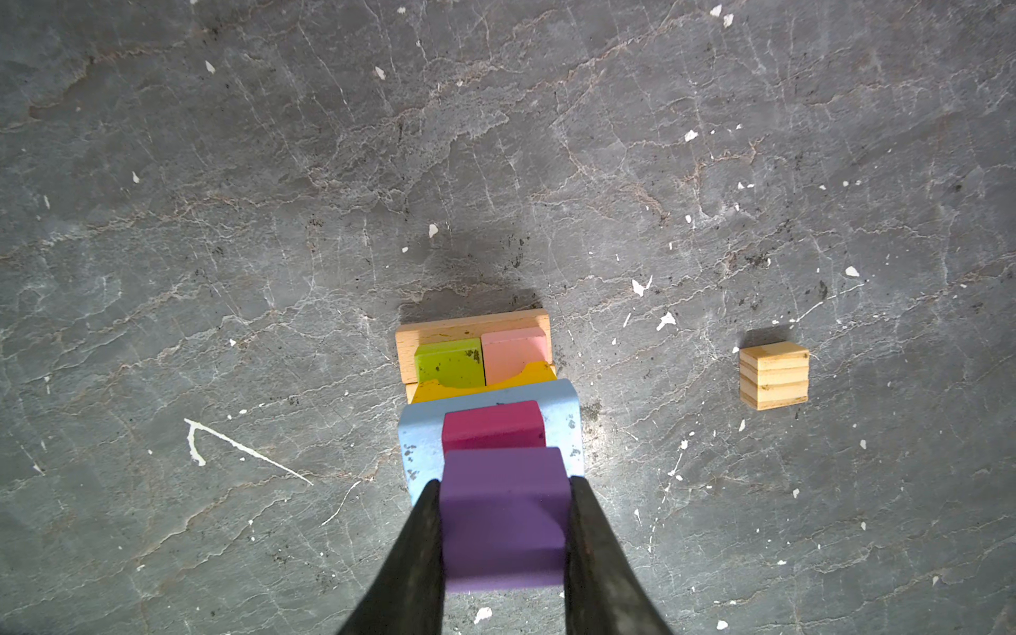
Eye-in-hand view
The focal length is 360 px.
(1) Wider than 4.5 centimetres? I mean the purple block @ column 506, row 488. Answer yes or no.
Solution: no
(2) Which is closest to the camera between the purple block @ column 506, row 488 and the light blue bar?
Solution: purple block
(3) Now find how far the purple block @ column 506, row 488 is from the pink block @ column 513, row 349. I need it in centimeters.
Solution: 8
